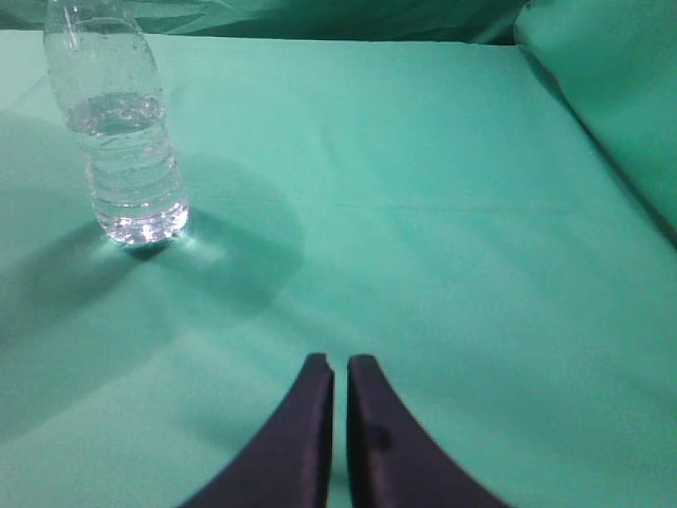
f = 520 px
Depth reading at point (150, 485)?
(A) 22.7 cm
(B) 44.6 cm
A

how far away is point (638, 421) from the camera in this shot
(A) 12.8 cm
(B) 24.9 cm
B

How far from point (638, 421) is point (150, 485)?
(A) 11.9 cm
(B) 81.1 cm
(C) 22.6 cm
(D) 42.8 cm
C

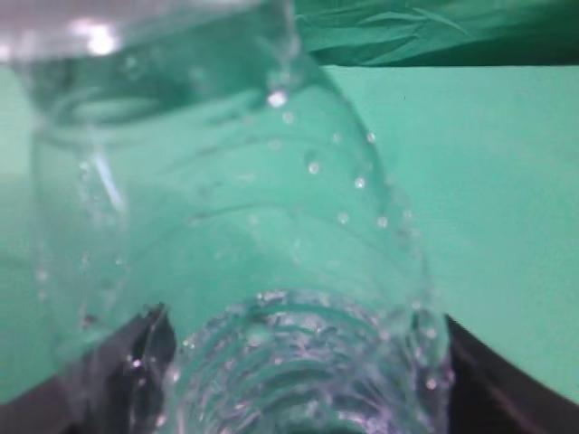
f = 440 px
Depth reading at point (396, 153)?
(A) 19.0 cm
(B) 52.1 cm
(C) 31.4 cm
C

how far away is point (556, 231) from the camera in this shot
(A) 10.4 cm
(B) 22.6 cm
B

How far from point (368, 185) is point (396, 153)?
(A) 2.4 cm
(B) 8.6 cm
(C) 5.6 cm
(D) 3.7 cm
D

